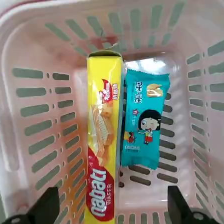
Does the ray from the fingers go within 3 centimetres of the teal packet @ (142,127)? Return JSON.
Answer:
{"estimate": false}
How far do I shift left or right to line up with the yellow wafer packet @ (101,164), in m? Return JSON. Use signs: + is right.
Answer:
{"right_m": -0.016}
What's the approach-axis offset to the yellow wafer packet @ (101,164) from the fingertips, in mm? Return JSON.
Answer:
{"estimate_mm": 37}
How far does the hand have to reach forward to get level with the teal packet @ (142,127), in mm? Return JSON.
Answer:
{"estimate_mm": 95}
